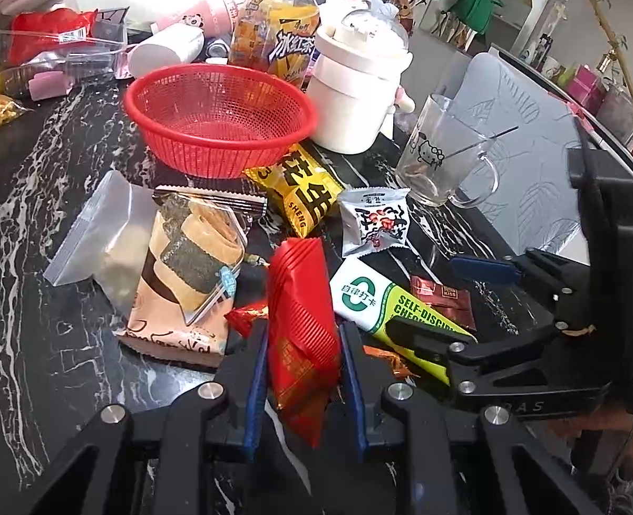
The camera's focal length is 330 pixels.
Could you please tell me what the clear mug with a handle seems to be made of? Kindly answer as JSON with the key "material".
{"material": "glass"}
How far does the camera sit from the surface at 360,229, in millimetres? No need to be exact.
246 millimetres.
which is deeper the surface at 129,342 or the surface at 132,443
The surface at 129,342.
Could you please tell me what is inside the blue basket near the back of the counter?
The basket is actually red, and it looks empty.
What is the distance between the camera and the red crinkled snack packet at 300,337, in millimetres? No need to be exact.
89 millimetres.
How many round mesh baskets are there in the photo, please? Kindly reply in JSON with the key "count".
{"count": 1}
